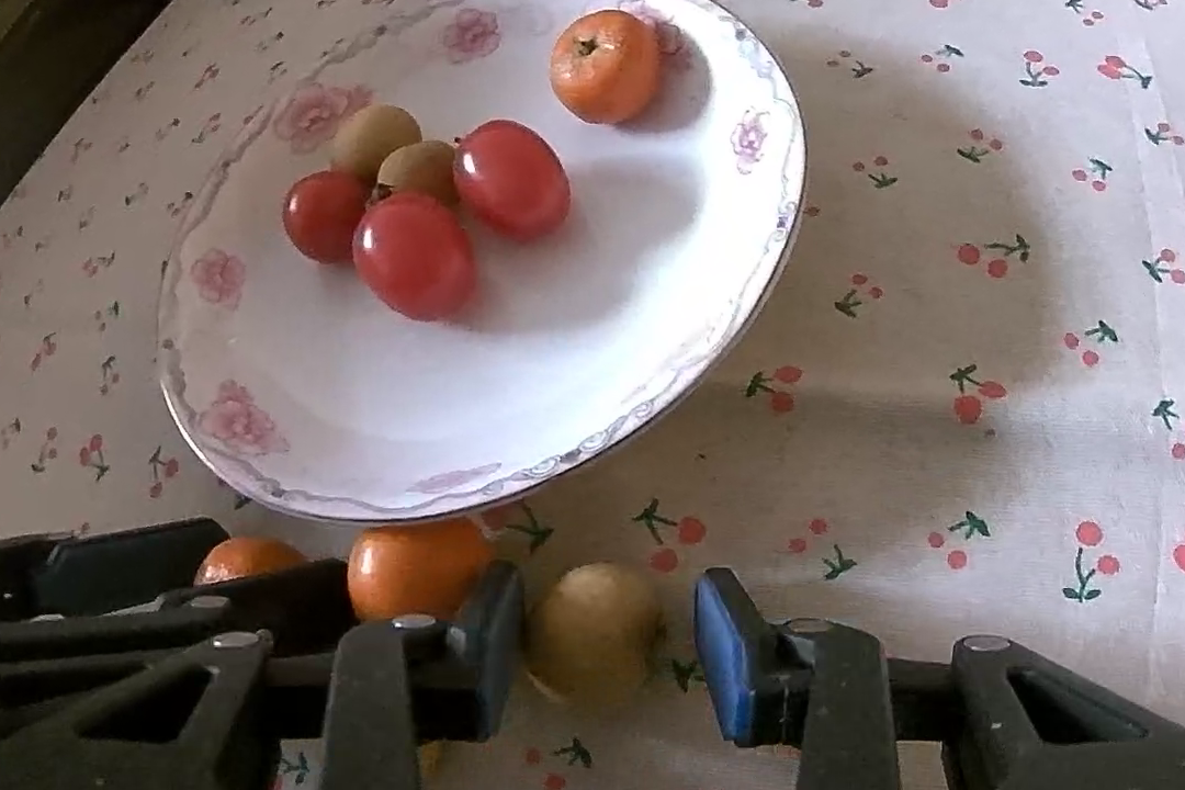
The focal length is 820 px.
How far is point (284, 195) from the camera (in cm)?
24.9
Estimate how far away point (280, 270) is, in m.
0.238
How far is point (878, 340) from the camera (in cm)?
19.0
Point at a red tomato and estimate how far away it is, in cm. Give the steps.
Location: (509, 176)
Opposite edges: (475, 216), (548, 144)
Span in the image = √((548 - 475)² + (216 - 144)²) = 103 px
True span ≈ 2.7 cm
Distance from the camera = focal length · true span / span in the image = 820 · 2.7 / 103 = 21.5 cm
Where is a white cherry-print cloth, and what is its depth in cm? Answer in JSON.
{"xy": [1106, 369], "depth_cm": 16.9}
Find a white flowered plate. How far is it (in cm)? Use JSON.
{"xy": [326, 403], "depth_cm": 21.4}
